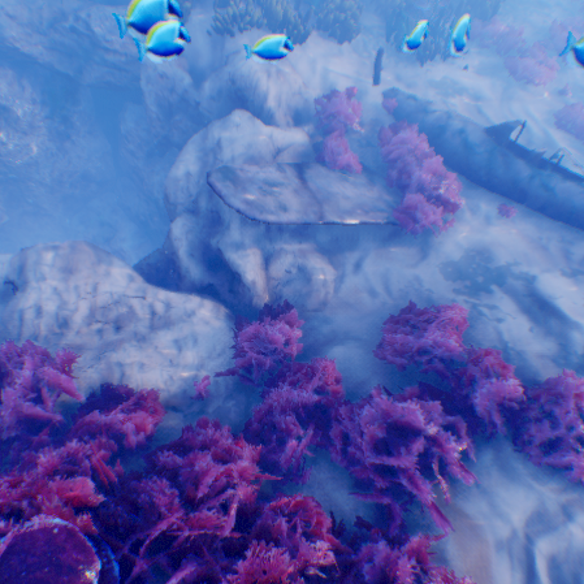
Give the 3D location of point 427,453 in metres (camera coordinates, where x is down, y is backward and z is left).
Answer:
(2.05, -5.13, -1.69)

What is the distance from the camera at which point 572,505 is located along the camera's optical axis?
4769 millimetres

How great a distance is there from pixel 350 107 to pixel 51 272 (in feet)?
25.7

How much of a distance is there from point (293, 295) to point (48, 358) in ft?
14.2

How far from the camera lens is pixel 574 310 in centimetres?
697

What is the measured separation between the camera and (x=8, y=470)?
14.3ft

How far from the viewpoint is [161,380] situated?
641 centimetres

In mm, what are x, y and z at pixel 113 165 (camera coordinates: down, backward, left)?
(-4252, -14539, 6158)

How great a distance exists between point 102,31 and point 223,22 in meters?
3.22

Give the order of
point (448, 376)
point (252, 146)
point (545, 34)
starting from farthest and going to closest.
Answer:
point (545, 34), point (252, 146), point (448, 376)

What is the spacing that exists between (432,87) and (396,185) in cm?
495

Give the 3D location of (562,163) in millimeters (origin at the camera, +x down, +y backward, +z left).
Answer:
(-3178, -11374, -6832)

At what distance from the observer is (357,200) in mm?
8702

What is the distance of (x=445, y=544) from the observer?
4487 millimetres

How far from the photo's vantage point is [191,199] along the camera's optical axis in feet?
31.8

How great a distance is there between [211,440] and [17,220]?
12396 millimetres

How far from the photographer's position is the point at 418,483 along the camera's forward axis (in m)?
4.66

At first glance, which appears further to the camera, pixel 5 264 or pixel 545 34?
pixel 545 34

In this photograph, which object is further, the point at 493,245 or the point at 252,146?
the point at 252,146

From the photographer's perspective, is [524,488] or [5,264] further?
[5,264]

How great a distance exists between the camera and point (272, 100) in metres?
10.5

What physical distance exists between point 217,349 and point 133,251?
29.1 feet

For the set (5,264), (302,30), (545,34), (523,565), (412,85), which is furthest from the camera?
(545,34)
